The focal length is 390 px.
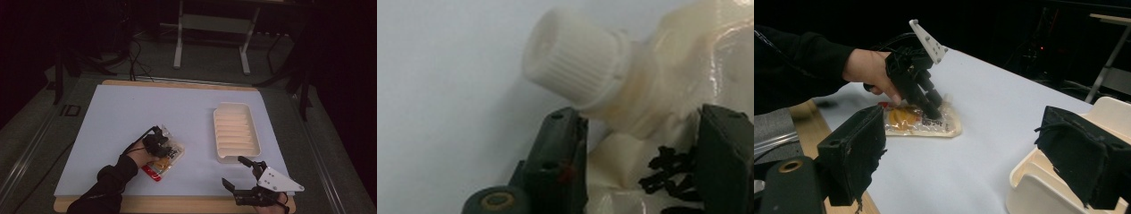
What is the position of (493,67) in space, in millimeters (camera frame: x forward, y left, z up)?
(126, 22, 13)

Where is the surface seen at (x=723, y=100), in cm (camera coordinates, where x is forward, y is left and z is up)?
(8.7, -3.7, 0.1)

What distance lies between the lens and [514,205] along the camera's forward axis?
6.5 centimetres

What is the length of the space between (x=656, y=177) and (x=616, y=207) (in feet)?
0.039

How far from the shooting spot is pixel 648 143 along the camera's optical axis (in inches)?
3.63

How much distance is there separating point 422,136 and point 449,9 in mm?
44

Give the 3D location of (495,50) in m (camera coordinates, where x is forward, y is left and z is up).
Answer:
(0.128, 0.022, 0.018)

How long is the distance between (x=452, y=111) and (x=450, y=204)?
0.028 meters

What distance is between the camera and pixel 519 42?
12.7 cm

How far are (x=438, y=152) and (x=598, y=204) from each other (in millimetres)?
56

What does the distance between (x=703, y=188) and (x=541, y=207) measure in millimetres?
35

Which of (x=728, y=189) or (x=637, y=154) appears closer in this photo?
(x=728, y=189)

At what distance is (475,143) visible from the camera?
11.9 centimetres

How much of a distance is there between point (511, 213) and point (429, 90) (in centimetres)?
7.6

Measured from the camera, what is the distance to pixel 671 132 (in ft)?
0.294

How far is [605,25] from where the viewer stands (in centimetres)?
12.3

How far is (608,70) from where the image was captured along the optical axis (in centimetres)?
9.9

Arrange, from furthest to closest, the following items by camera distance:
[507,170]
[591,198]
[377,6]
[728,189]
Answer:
[377,6]
[507,170]
[591,198]
[728,189]

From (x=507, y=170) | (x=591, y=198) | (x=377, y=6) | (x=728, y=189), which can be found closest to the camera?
(x=728, y=189)

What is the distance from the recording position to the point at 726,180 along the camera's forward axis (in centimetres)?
6.9

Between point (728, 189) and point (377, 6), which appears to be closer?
point (728, 189)

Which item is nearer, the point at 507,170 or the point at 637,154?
the point at 637,154

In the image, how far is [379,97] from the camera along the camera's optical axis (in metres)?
0.131
